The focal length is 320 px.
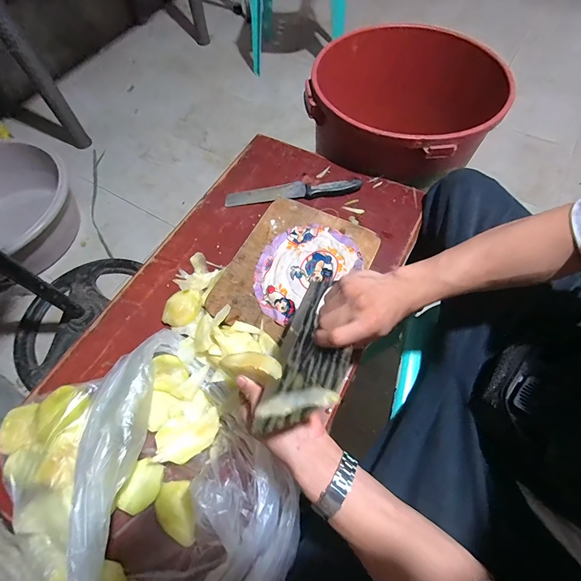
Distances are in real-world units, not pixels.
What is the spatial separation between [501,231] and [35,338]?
4.149ft

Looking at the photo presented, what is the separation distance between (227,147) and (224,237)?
995 millimetres

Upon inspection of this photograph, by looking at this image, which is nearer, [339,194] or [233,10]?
[339,194]

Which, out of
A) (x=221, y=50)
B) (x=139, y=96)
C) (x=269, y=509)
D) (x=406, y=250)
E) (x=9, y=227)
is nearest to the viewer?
(x=269, y=509)

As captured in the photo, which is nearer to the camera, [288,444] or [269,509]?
[288,444]

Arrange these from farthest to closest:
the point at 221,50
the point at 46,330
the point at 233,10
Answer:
the point at 233,10 → the point at 221,50 → the point at 46,330

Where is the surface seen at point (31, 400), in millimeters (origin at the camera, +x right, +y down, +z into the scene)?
(-401, 170, 490)

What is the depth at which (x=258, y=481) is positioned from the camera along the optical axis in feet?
1.26

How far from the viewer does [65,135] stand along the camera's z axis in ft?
4.70

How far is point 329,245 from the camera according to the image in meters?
0.60

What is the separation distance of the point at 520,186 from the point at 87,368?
152.4 centimetres

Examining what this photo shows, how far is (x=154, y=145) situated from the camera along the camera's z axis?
139.7 centimetres

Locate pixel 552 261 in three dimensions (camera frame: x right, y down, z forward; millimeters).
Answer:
(286, -32, 344)

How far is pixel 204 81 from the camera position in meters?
1.47

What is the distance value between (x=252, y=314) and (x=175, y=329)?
137mm

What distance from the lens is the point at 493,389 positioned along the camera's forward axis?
384 mm

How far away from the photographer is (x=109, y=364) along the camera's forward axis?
537mm

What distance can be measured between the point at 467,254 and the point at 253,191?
474 millimetres

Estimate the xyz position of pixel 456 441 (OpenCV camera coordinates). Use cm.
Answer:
(21.1, 19.3, 40.3)

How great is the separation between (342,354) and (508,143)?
1.33 m

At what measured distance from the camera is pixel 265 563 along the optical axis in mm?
354

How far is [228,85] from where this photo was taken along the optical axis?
1.63 metres

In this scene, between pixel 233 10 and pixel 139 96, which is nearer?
pixel 139 96
